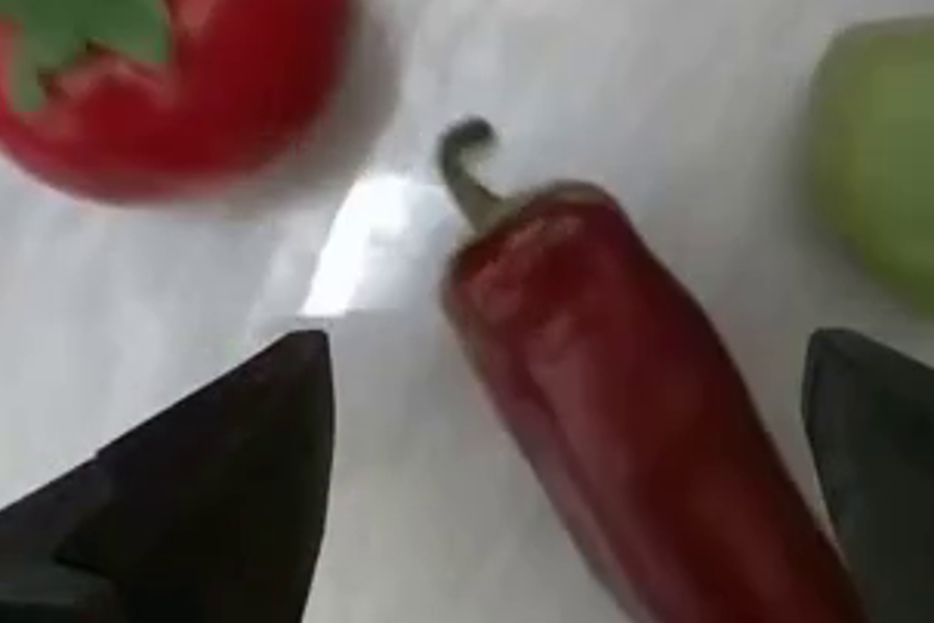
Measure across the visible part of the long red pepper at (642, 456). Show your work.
Real size: about 3.9 cm
Opposite edges: (556, 507), (747, 394)
Size in the image = sqrt((747 - 556)^2 + (507 - 394)^2) = 222 px
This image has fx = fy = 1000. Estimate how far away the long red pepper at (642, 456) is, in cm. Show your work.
Distance from the camera = focal length * real size / size in the image = 1000 * 3.9 / 222 = 17.6 cm
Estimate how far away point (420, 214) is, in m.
0.202
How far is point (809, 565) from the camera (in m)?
0.169
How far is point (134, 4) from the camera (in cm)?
14.2
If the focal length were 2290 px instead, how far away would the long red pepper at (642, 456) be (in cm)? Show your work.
Distance from the camera = focal length * real size / size in the image = 2290 * 3.9 / 222 = 40.2 cm
